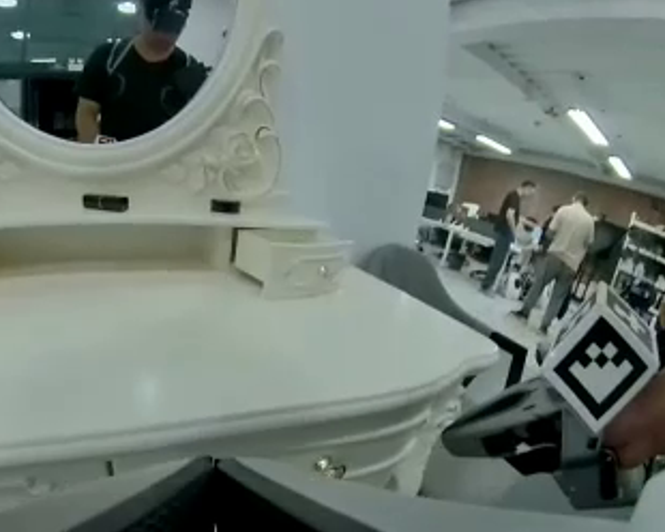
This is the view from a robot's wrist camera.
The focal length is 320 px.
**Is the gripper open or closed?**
It's hard to tell from this view.

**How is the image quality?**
Slightly blurry, with muted colours.

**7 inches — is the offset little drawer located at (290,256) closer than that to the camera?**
No.

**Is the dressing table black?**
No, the dressing table is white.

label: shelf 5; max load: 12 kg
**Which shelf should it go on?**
It should go on shelf 5.

